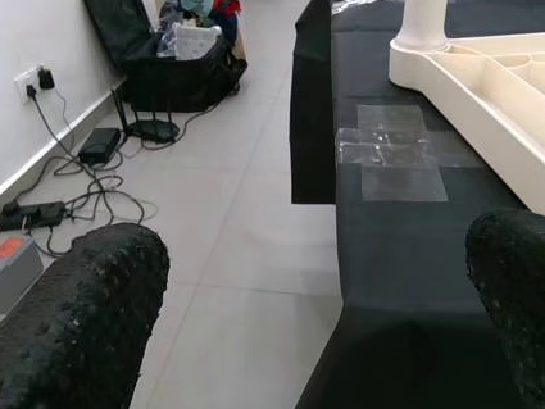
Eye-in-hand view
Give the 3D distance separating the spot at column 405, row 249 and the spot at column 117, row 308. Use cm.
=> 24.7 cm
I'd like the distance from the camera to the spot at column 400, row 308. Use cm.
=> 26.6 cm
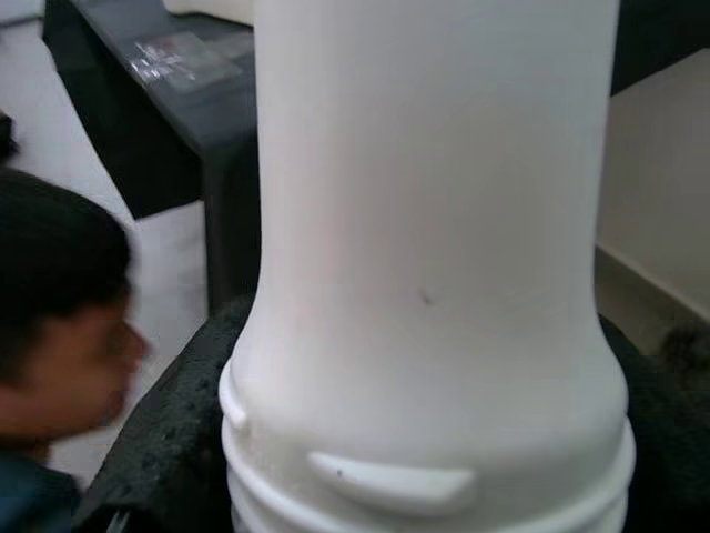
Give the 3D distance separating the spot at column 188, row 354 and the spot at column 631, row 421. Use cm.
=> 6.6 cm
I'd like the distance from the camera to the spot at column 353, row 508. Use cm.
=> 6.5 cm
